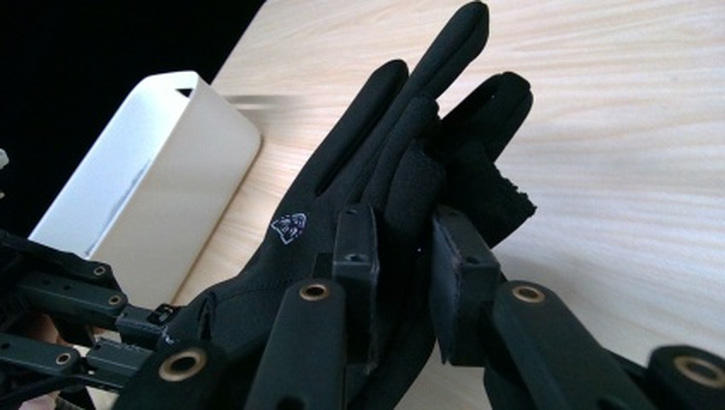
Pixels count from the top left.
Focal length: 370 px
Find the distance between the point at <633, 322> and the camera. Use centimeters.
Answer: The point at <633, 322> sits about 16.5 cm away.
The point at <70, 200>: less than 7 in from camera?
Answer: no
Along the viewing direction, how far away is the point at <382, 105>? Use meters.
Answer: Somewhere near 0.132 m.
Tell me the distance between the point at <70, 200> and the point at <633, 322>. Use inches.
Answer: 21.7 in
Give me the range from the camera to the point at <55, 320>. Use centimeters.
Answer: Close to 19.6 cm.
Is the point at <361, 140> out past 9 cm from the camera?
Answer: yes
